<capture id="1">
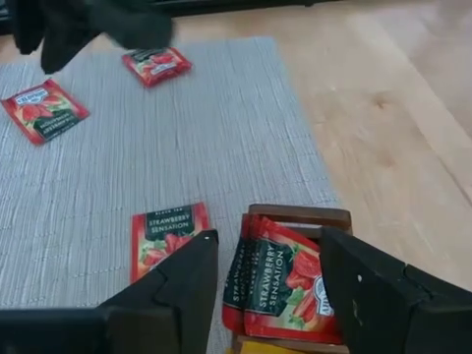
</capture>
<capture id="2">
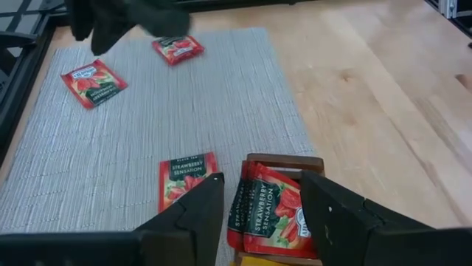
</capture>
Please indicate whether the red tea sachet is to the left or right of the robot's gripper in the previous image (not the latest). left
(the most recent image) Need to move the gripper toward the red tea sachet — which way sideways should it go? left
